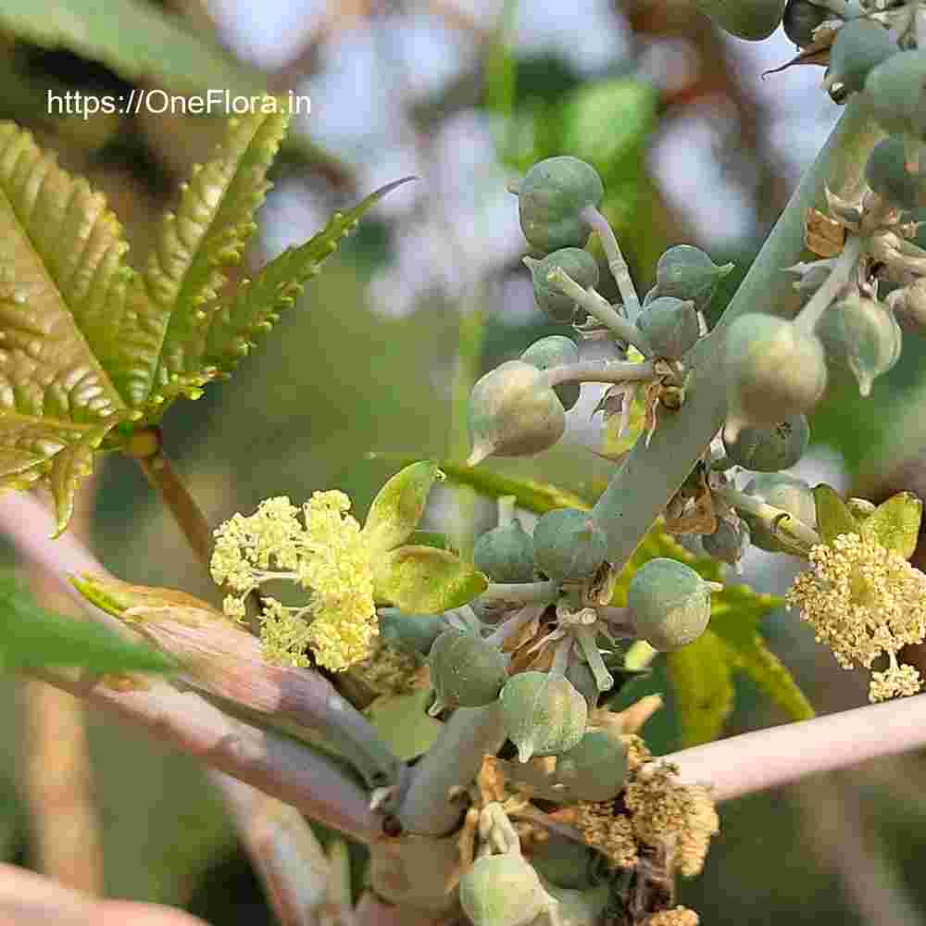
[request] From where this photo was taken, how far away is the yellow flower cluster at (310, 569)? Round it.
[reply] Roughly 12 inches
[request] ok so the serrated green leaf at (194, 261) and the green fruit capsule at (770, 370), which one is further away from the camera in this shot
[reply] The serrated green leaf
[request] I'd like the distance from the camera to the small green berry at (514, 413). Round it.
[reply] Roughly 11 inches
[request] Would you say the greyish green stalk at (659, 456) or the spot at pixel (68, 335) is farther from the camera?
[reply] The spot at pixel (68, 335)
